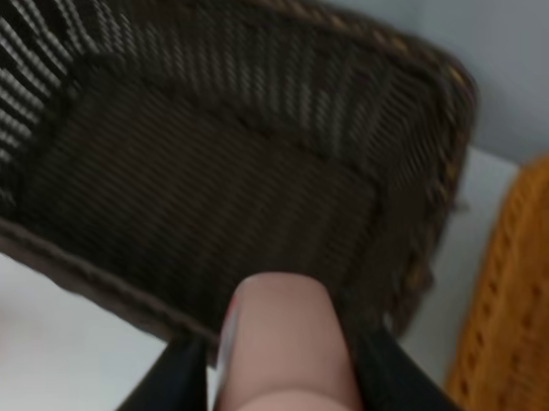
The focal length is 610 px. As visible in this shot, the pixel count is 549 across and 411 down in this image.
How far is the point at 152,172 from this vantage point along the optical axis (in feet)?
1.413

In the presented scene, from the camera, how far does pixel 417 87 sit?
0.370m

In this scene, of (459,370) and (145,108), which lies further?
(145,108)

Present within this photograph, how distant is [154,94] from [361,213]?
0.576 feet

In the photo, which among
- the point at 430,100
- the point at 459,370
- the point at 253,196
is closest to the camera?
the point at 459,370

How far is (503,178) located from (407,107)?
0.094 meters

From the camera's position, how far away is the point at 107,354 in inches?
14.58

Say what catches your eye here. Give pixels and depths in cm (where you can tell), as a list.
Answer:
- dark basket (202, 187): 42.6 cm
- pink bottle (282, 359)

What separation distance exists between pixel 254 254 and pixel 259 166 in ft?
0.214

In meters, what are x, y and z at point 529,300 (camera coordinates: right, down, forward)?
(0.150, 0.056, 0.368)

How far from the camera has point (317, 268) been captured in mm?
401

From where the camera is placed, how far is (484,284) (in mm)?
319

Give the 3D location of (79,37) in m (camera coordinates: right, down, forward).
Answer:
(-0.147, -0.126, 0.461)

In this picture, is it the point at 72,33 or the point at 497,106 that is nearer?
the point at 497,106

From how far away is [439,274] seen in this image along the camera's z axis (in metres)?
0.397

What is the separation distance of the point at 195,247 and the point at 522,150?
0.226 meters

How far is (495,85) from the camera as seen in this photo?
38.2 cm

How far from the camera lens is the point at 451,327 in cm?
38.3
